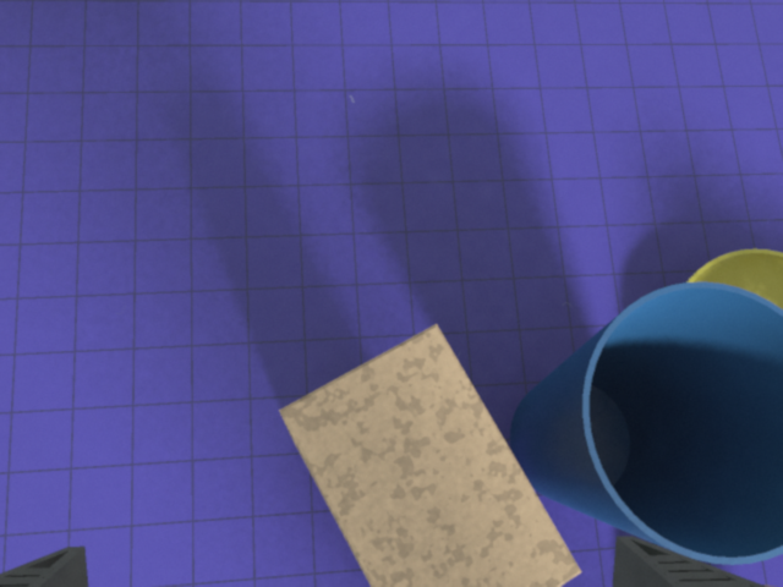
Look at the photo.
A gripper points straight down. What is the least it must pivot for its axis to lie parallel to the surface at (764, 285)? 48°
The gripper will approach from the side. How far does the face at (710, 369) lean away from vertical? 5°
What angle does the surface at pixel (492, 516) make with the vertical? 90°
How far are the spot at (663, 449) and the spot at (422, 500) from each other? 6.9 inches
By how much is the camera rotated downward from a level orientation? 75°
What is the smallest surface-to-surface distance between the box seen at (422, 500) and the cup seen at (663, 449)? 1.0 inches
